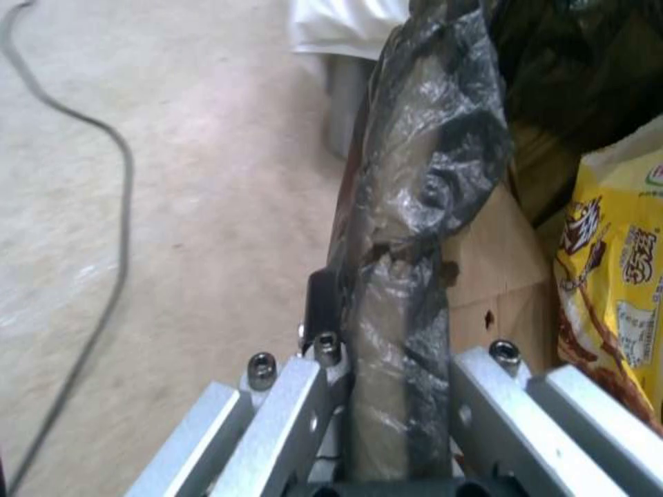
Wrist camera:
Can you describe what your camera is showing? Metal gripper fingers are around a bunched piece of dark, see-through plastic, with a cardboard box and a yellow snack packet to the right and a cable on a pale floor to the left.
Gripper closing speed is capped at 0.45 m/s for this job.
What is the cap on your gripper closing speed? My gripper closing speed is capped at 0.45 m/s.
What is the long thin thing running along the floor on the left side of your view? A dark cable
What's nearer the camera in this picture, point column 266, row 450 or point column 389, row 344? Should be point column 266, row 450.
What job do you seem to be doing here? I seem to be picking up or handling a dark plastic bag, perhaps to clear away litter.
